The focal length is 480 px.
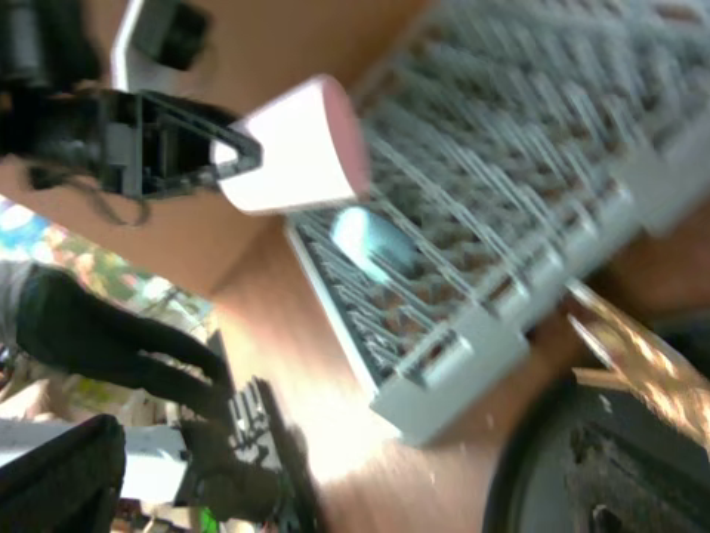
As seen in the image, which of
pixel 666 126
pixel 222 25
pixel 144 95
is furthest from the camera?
pixel 222 25

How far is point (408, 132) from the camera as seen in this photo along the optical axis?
0.757 meters

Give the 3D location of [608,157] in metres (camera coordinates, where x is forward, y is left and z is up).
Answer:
(0.505, -0.265, 0.114)

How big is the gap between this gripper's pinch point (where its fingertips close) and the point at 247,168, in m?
0.223

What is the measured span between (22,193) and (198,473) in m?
0.623

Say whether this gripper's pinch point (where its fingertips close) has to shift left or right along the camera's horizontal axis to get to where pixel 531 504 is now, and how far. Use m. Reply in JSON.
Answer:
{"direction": "right", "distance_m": 0.151}

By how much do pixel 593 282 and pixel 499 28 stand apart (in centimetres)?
39.9

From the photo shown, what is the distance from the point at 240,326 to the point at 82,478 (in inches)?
32.02

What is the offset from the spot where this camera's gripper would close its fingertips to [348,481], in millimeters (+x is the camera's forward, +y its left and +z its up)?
(450, 5, -210)

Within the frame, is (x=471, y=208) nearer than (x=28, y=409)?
Yes

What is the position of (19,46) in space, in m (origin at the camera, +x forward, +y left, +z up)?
(0.306, 0.220, 0.145)

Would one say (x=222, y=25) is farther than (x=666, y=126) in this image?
Yes

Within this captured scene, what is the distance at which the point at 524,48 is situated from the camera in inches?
24.83

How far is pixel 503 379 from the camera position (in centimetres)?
48.0

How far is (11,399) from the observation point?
1766 millimetres

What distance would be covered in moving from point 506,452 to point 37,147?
442 mm

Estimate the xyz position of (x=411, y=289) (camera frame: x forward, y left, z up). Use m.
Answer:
(0.599, -0.070, -0.028)

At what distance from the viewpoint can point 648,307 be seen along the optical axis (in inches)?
16.62

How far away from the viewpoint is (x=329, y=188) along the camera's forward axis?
299mm

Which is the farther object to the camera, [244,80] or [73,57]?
[244,80]

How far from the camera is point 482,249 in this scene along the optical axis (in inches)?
21.91

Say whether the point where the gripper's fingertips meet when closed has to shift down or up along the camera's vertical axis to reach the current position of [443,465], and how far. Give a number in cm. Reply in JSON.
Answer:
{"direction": "down", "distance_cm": 16.2}

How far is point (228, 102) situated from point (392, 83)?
11.67 inches

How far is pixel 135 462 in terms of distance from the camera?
1.479 feet

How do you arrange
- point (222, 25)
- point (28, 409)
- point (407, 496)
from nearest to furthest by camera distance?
1. point (407, 496)
2. point (222, 25)
3. point (28, 409)

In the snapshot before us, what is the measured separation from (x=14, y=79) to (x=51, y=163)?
58 millimetres

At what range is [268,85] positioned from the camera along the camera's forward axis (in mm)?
863
